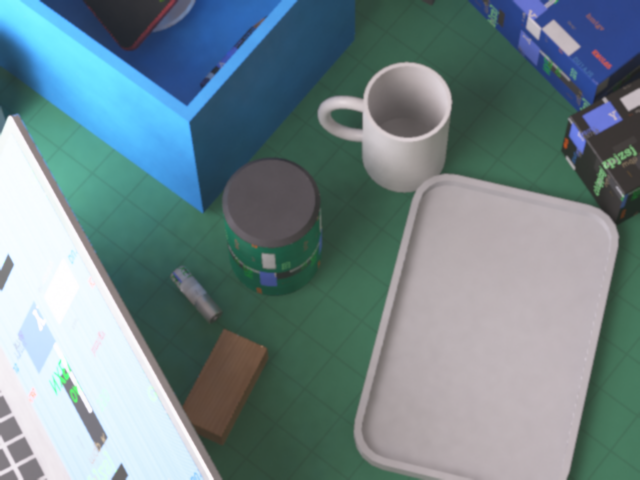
How far away from the viewer does the surface at 170,242 sit?
[A] 5.3 feet
[B] 24.4 feet
[C] 52.1 feet
[D] 11.4 feet
-> A
How far away from the viewer does the tray at 486,334 sit?
[A] 2.4 feet
[B] 5.2 feet
-> B
How far away from the viewer does the mug at 402,114 sit?
[A] 5.4 feet
[B] 2.7 feet
-> A
How far away from the viewer does the can at 273,225 sit?
[A] 5.0 feet
[B] 1.2 feet
[C] 2.4 feet
-> A
How far away from the viewer does the surface at 616,53 sit?
[A] 13.3 feet
[B] 8.4 feet
[C] 5.3 feet
-> C
How far away from the viewer does the block at 224,385 sit?
[A] 15.9 feet
[B] 28.1 feet
[C] 5.1 feet
[D] 9.0 feet
-> C
Give me the range from the camera to the surface at 155,6.
[A] 1.3 feet
[B] 5.4 feet
[C] 0.7 feet
[D] 2.7 feet
-> B
Work out how far the surface at 222,226 is from the camera's viewpoint.
[A] 5.4 feet
[B] 9.9 feet
-> A
